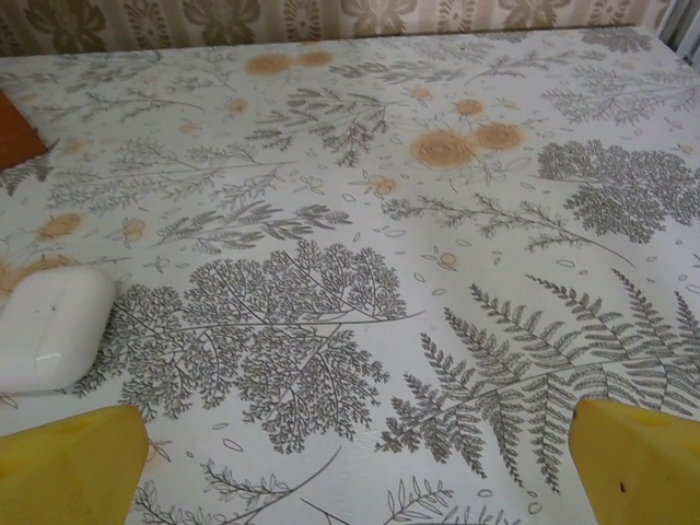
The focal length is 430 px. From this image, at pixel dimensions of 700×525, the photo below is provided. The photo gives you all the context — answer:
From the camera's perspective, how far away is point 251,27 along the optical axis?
0.39m

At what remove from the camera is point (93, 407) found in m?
0.18

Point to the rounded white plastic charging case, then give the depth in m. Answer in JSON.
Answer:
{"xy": [49, 328], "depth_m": 0.177}

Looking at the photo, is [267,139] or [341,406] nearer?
[341,406]

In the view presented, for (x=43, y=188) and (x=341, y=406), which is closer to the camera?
(x=341, y=406)

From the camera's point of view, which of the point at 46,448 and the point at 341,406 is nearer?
the point at 46,448

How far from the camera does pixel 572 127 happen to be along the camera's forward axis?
0.29m

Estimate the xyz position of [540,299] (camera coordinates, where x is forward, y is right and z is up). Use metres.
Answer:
(0.202, 0.089, -0.018)

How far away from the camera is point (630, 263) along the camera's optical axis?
0.21 meters

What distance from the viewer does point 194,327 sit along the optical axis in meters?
0.20

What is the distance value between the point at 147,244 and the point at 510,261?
0.637 feet

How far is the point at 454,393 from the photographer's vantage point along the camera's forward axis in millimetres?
175

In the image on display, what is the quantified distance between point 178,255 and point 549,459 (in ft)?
0.65

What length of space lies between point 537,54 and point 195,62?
0.967 feet

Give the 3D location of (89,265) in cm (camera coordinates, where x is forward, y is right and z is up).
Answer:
(22.5, -14.1, -0.2)

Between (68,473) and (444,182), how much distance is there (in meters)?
0.23

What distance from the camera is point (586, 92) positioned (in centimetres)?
31.8

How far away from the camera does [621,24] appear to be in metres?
0.40
